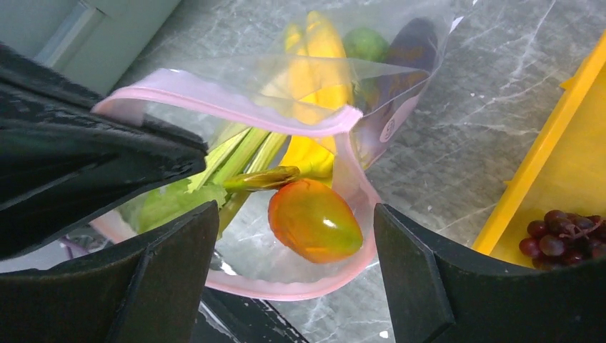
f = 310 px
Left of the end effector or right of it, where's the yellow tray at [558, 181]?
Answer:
right
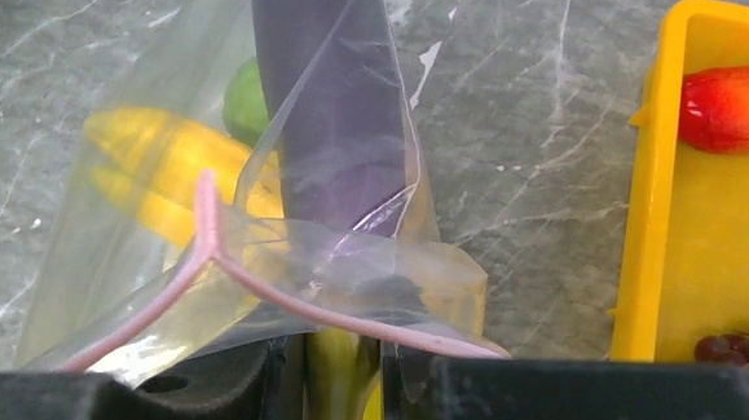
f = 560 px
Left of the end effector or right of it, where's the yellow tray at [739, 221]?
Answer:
right
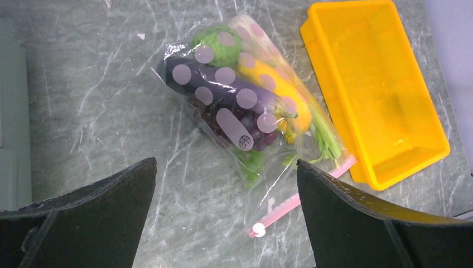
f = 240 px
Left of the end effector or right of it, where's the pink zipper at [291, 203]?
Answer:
right
